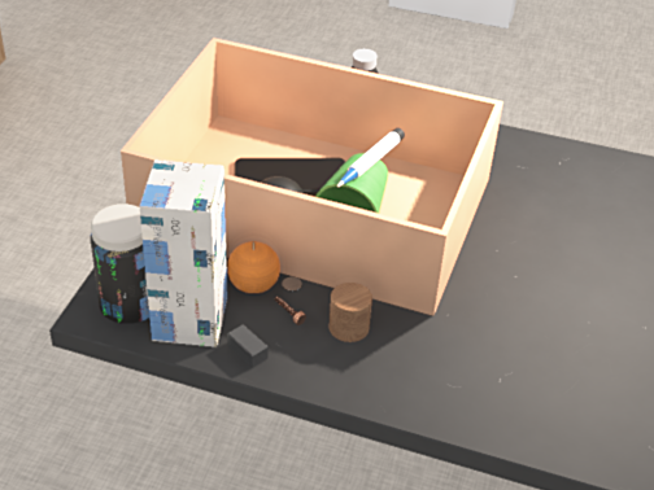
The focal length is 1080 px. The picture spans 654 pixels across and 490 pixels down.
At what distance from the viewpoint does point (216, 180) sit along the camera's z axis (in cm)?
107.2

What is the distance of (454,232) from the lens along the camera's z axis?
1.199m

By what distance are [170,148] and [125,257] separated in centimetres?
26.7

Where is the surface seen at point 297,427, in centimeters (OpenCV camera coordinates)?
(-5.4, 33.6, 199.4)

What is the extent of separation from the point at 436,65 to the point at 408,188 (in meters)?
1.598

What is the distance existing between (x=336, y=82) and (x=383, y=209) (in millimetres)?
174

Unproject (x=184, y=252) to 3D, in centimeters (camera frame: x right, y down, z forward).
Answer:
(-14.2, 0.7, 107.4)

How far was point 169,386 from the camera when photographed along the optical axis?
6.722ft

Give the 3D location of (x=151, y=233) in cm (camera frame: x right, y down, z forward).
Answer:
(-17.3, -1.1, 106.1)

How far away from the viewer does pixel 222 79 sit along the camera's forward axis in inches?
56.39

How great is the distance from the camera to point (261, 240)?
123.3cm

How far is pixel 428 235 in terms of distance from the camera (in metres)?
1.143

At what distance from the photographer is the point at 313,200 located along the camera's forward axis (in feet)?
3.833

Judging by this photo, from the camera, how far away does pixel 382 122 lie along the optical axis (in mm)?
1390

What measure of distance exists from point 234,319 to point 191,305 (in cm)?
8.5

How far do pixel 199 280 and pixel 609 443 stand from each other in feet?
1.447

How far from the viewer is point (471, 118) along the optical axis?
4.399 ft

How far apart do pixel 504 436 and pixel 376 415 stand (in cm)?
12.8
